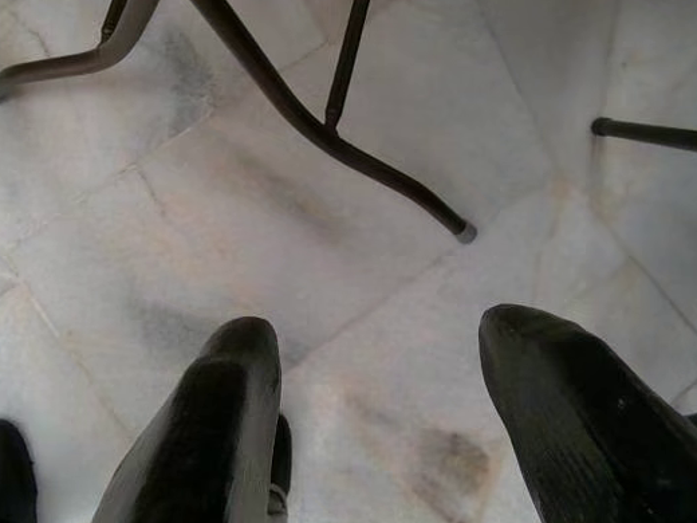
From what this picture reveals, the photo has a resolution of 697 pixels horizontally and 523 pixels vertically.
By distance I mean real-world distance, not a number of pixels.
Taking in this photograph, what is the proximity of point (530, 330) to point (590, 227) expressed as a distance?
719mm

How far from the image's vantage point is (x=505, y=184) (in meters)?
0.723

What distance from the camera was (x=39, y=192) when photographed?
65.4cm

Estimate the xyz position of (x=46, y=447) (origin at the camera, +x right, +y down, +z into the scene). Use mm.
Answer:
(-349, 214, 600)

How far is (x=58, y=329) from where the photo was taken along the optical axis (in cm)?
62.5

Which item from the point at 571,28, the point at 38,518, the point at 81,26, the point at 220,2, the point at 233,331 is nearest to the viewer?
the point at 233,331

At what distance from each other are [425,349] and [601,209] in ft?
1.039

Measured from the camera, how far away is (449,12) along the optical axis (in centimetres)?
77.0

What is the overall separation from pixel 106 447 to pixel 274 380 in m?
0.609

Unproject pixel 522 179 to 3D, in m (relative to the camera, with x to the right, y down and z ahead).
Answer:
(0.230, -0.109, 0.727)

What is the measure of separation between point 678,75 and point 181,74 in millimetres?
721

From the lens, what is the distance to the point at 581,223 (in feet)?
2.426

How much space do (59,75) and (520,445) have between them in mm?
616

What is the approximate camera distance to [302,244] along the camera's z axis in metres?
0.676

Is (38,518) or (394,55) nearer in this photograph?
(38,518)

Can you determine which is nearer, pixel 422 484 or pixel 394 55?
pixel 422 484

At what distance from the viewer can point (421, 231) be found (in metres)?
0.695

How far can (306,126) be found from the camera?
540mm

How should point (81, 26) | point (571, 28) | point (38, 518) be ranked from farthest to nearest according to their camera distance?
point (571, 28) > point (81, 26) > point (38, 518)

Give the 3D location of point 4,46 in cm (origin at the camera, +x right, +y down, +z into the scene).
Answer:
(-44.8, -28.0, 68.6)

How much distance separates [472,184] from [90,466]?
0.580 meters

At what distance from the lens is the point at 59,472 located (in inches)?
23.51

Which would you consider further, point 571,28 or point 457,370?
point 571,28
